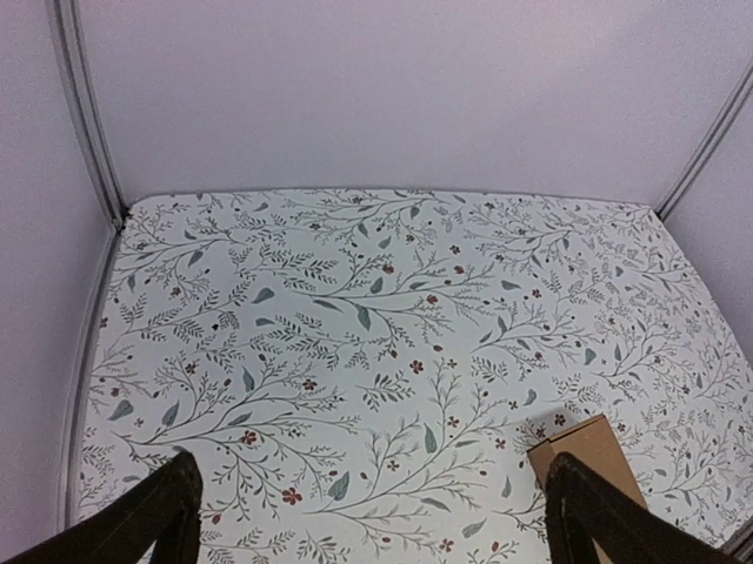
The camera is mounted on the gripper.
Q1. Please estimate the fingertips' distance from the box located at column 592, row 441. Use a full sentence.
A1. The Euclidean distance from the gripper fingertips to the box located at column 592, row 441 is 399 millimetres.

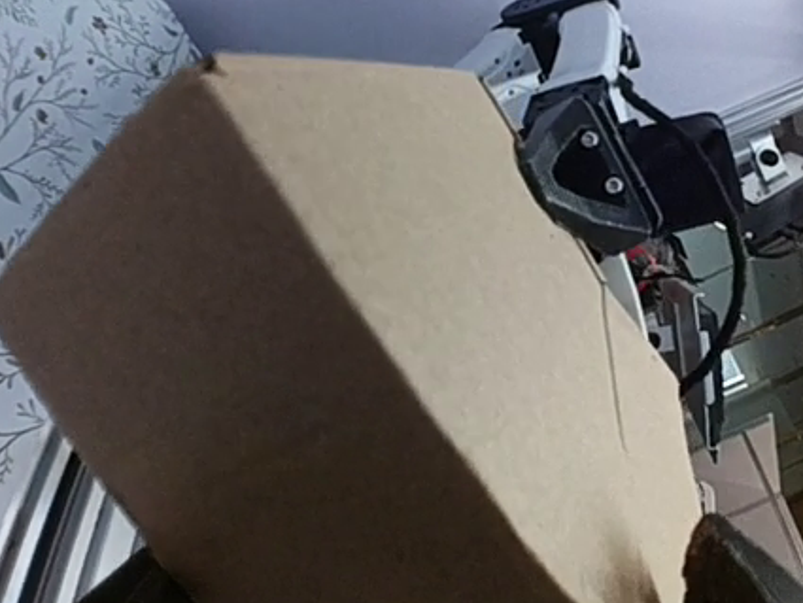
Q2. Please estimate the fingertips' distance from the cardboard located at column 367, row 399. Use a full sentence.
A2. The Euclidean distance from the gripper fingertips to the cardboard located at column 367, row 399 is 45 millimetres.

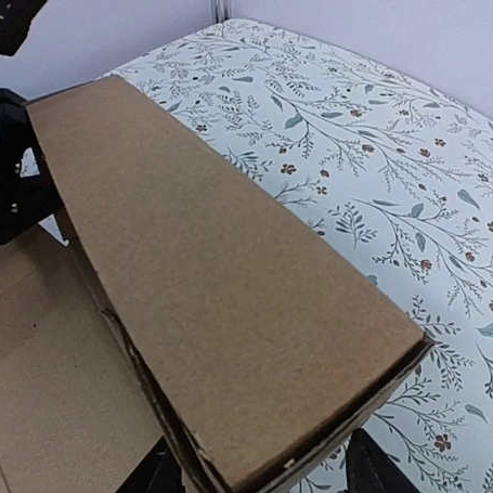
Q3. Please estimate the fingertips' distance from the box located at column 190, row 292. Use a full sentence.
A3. The Euclidean distance from the gripper fingertips to the box located at column 190, row 292 is 54 millimetres.

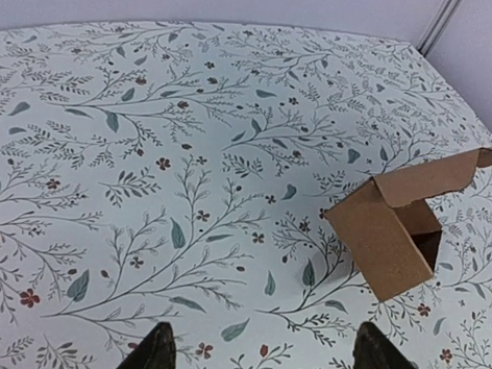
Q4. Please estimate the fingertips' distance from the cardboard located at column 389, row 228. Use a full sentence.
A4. The Euclidean distance from the gripper fingertips to the cardboard located at column 389, row 228 is 193 millimetres.

